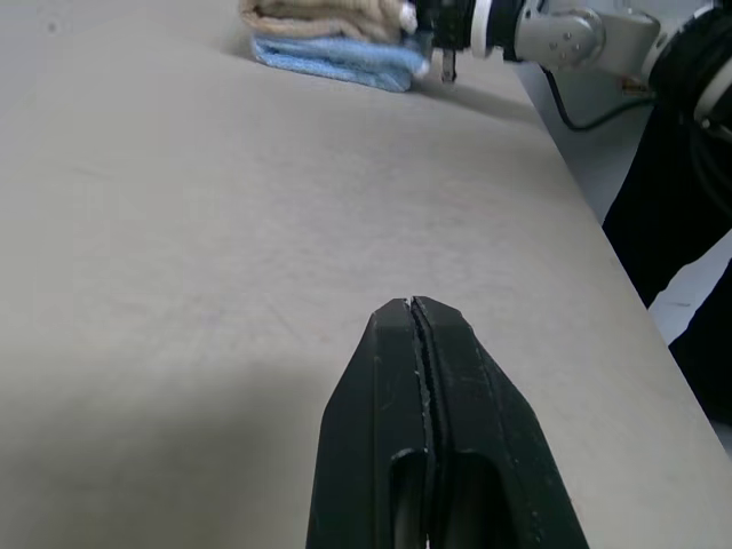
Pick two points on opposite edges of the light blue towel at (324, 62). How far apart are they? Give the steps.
Physical span ~ 15.2 cm
Edges: (262, 61), (427, 64)
Span in pixels = sqrt((427 - 262)**2 + (64 - 61)**2) = 165 px
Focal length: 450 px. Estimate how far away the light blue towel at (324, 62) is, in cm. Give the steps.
Depth = focal length * physical span / span in pixels = 450 * 15.2 / 165 = 41.5 cm
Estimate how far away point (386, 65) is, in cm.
40.3
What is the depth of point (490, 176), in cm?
31.5
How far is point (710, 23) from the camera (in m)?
0.287
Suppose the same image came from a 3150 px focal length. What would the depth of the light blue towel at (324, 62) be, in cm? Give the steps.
Depth = focal length * physical span / span in pixels = 3150 * 15.2 / 165 = 290.2 cm
